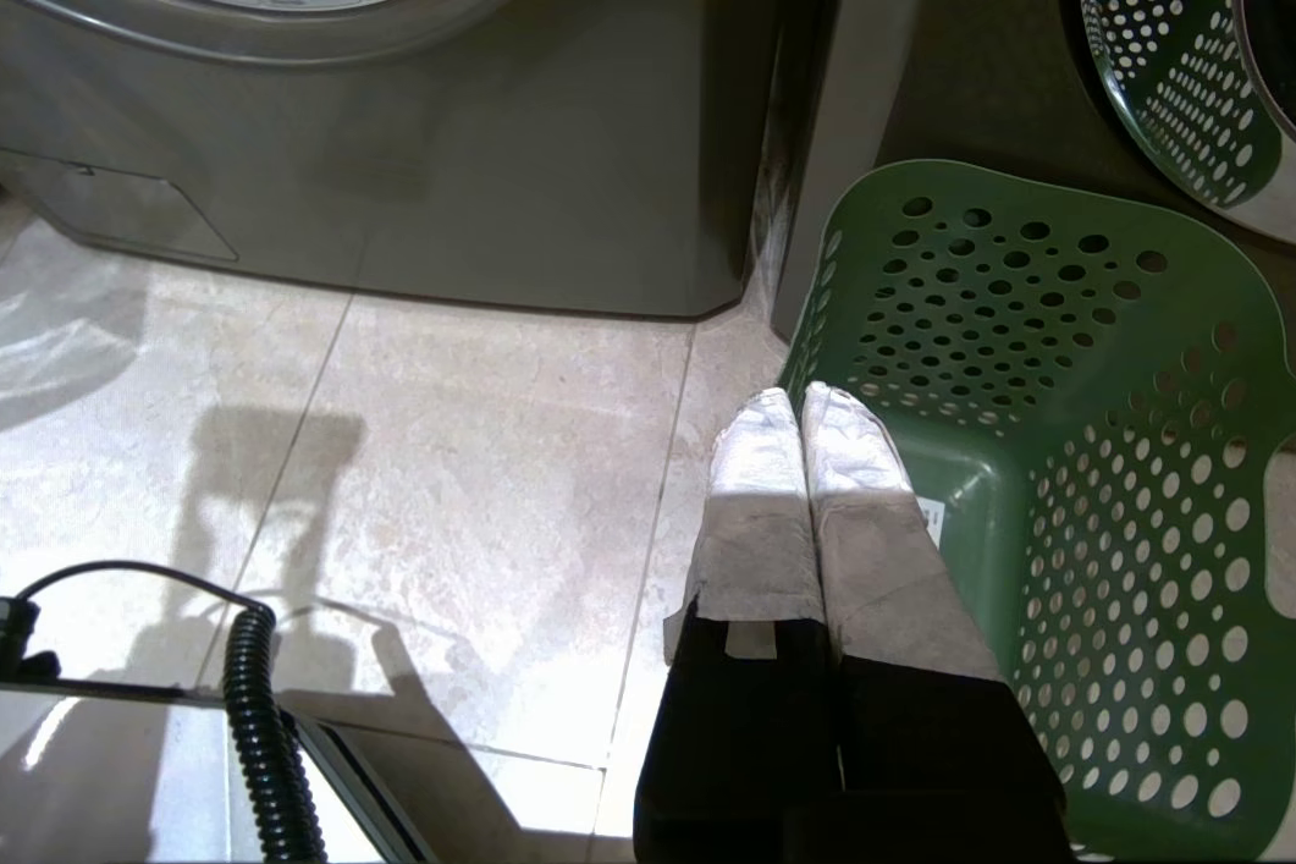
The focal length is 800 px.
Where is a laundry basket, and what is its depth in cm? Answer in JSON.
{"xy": [1042, 319], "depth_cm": 58.4}
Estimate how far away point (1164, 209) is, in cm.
47.7
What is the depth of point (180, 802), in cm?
37.3
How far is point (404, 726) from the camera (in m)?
0.617
